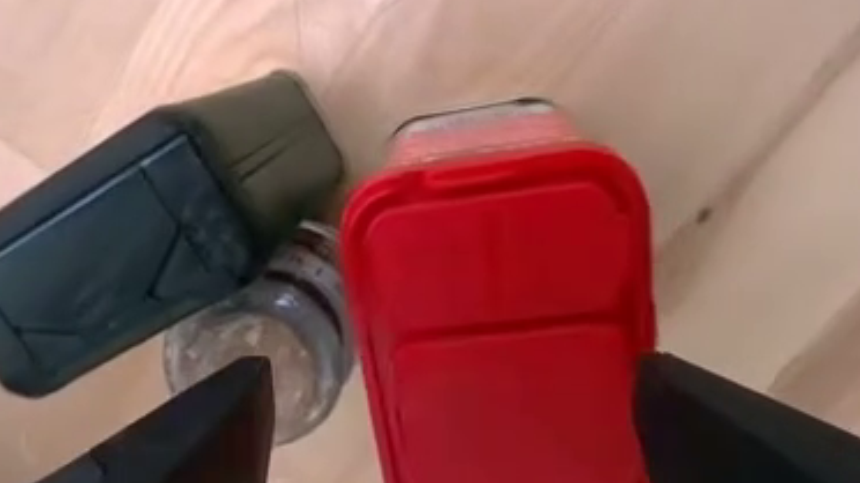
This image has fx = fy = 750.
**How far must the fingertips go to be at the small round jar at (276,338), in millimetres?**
50

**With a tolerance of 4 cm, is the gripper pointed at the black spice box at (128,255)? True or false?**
false

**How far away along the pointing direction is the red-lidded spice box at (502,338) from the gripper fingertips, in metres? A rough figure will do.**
0.01

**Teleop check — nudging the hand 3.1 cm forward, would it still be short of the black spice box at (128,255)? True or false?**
false

